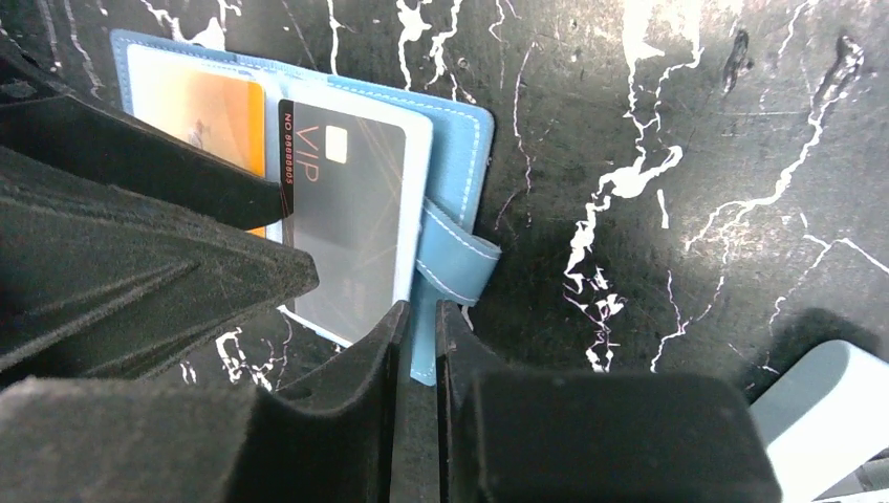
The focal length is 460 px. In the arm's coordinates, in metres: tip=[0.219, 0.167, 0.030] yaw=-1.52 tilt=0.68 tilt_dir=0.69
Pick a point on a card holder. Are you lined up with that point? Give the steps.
Card holder: at (458, 257)
Spot straight below the gripper: (434, 298)
Error right in the image ≈ 0.010 m
Error up in the image ≈ 0.018 m
Image right, in the arm's axes = (cos(yaw), sin(yaw)) = (cos(-1.52), sin(-1.52)) = (0.051, -0.999)
Image up, in the arm's axes = (-sin(yaw), cos(yaw)) = (0.999, 0.051)
Move = error right · image right + error up · image up = 0.010 · (0.051, -0.999) + 0.018 · (0.999, 0.051) = (0.018, -0.009) m
Target = tip + move = (0.219, 0.167) + (0.018, -0.009) = (0.237, 0.158) m
Length of the move = √(0.018² + (-0.009)²) = 0.02012 m
Lined up (within 0.02 m)? 0.02012 ≥ 0.02, so no
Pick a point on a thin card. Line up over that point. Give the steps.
Thin card: at (341, 147)
Spot straight below the gripper: (434, 298)
Error right in the image ≈ -0.032 m
Error up in the image ≈ 0.050 m
Image right, in the arm's axes = (cos(yaw), sin(yaw)) = (cos(-1.52), sin(-1.52)) = (0.051, -0.999)
Image up, in the arm's axes = (-sin(yaw), cos(yaw)) = (0.999, 0.051)
Move = error right · image right + error up · image up = -0.032 · (0.051, -0.999) + 0.050 · (0.999, 0.051) = (0.048, 0.035) m
Target = tip + move = (0.219, 0.167) + (0.048, 0.035) = (0.267, 0.202) m
Length of the move = √(0.048² + 0.035²) = 0.059 m
Lined up before the move (within 0.02 m)? 0.059 ≥ 0.02, so no
